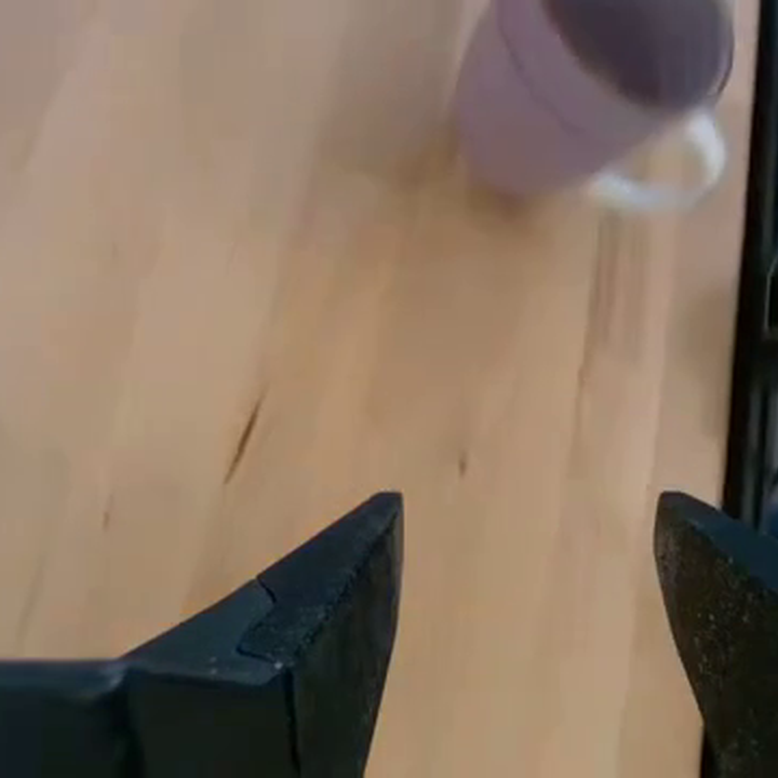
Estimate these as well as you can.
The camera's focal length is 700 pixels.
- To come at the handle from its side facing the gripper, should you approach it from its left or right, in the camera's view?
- left
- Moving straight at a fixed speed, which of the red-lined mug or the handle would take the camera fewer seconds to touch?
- the red-lined mug
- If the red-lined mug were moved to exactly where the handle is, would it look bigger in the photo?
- no
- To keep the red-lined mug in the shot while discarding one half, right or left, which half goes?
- left
